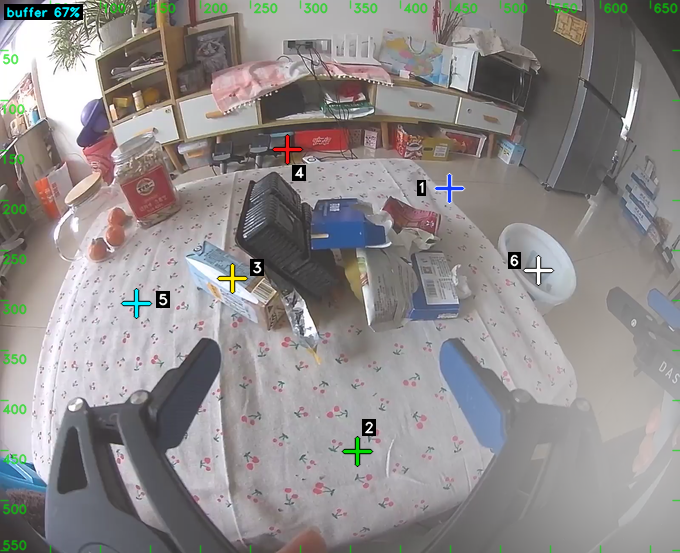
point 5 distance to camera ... 10.9 inches
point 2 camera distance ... 7.3 inches
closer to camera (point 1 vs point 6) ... point 6
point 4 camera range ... 47.2 inches
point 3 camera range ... 9.8 inches
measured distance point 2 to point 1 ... 44.9 inches
